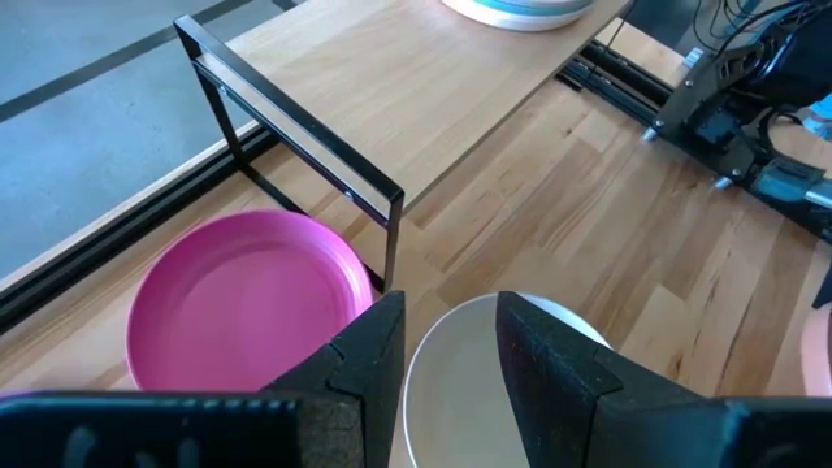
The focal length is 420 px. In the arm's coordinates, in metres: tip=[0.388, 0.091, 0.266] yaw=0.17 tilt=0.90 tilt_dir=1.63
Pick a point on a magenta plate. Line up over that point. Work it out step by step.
Magenta plate: pixel (255, 290)
Where the gripper would land: (386, 433)
Error right in the picture ≈ -0.124 m
Error up in the picture ≈ 0.116 m
Picture right, in the arm's axes = (cos(yaw), sin(yaw)) = (cos(0.17), sin(0.17)) = (0.986, 0.169)
Picture up, in the arm's axes = (-sin(yaw), cos(yaw)) = (-0.169, 0.986)
Move = error right × picture right + error up × picture up = -0.124 × (0.986, 0.169) + 0.116 × (-0.169, 0.986) = (-0.142, 0.093) m
Goal = tip + move = (0.388, 0.091) + (-0.142, 0.093) = (0.246, 0.184) m
Length of the move = √((-0.142)² + 0.093²) = 0.170 m
Already lined up (within 0.02 m)? 0.170 ≥ 0.02, so no
